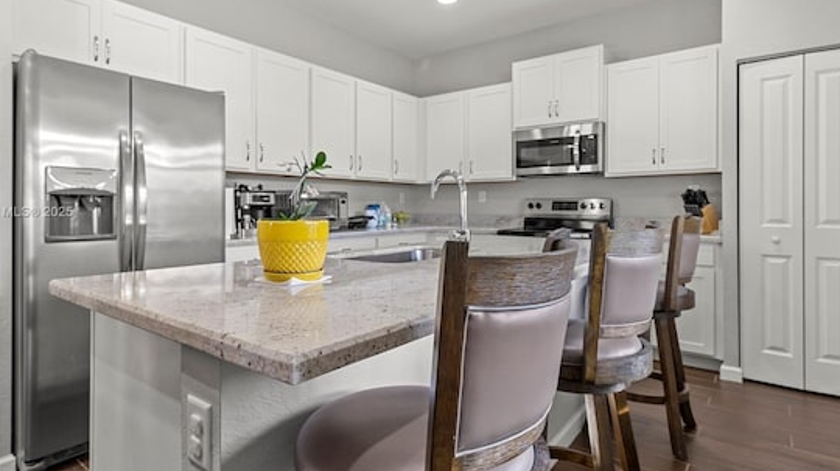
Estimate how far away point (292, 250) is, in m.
1.278
